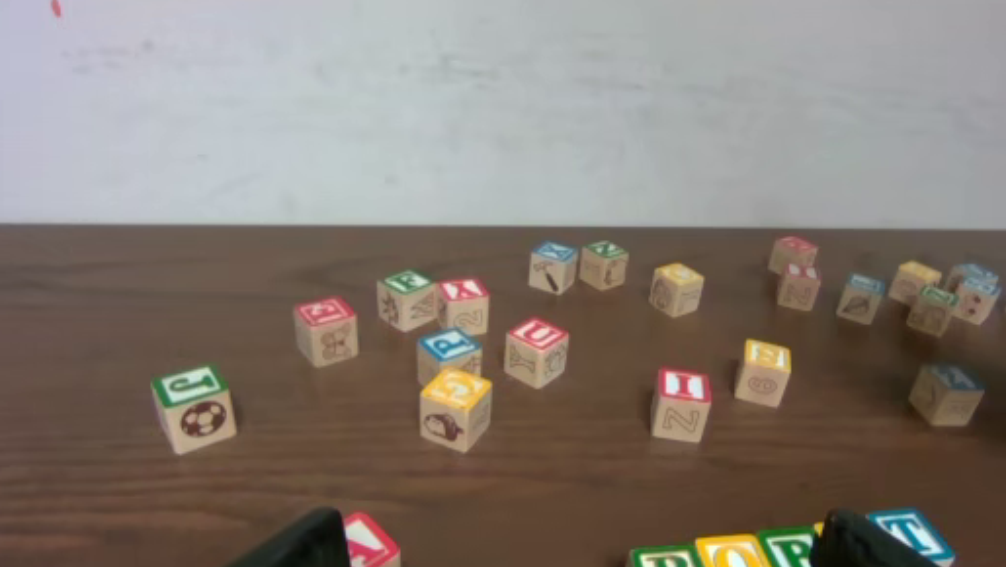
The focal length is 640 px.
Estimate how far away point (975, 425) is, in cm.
43.1
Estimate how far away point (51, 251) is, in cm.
48.8
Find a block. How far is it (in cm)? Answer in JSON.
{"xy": [192, 393], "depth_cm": 32.0}
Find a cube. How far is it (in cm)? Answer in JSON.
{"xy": [536, 360], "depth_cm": 39.7}
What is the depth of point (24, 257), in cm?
47.8
